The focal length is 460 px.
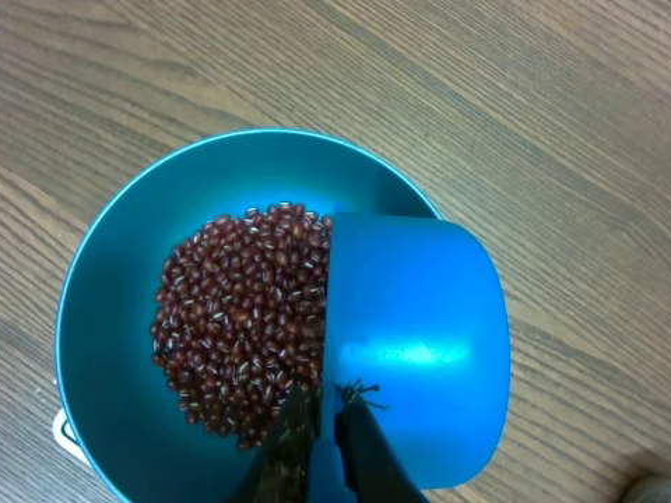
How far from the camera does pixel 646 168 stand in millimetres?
317

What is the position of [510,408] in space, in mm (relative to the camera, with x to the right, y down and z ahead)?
(113, 101, 290)

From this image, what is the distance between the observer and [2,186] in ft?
0.894

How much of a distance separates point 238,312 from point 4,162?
0.183 meters

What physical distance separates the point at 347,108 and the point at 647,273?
0.235 meters

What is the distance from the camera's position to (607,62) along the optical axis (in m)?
0.322

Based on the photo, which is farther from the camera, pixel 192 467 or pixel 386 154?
pixel 386 154

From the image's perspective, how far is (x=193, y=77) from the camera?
0.955ft

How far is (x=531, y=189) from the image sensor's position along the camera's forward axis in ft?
1.005

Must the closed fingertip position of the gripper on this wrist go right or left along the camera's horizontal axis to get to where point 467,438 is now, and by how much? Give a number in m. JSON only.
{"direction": "right", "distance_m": 0.031}

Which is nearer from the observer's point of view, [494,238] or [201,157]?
[201,157]

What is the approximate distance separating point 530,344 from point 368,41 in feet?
0.753

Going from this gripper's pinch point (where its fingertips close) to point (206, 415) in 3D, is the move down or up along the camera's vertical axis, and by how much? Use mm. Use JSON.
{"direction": "down", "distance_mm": 48}

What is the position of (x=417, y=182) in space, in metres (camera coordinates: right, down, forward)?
(0.054, -0.046, 0.299)

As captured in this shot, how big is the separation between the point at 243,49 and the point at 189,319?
18.1 cm

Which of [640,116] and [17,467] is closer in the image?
[17,467]

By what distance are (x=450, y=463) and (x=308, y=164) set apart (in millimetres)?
141

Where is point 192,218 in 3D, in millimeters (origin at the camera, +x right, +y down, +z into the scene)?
(-72, -16, 228)

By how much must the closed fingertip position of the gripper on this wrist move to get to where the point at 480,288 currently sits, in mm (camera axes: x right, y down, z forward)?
(36, -25, 18)

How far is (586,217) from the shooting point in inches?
12.14

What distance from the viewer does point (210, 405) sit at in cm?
22.4

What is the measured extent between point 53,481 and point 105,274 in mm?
154

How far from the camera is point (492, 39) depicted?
0.315m

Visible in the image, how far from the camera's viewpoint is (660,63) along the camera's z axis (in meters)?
0.326

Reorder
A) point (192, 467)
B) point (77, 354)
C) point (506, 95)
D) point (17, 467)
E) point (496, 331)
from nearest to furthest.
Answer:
point (496, 331)
point (77, 354)
point (192, 467)
point (17, 467)
point (506, 95)

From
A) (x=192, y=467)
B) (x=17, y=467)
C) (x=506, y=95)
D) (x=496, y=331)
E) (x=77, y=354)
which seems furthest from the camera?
(x=506, y=95)

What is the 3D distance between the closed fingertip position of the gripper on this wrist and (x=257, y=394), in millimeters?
141
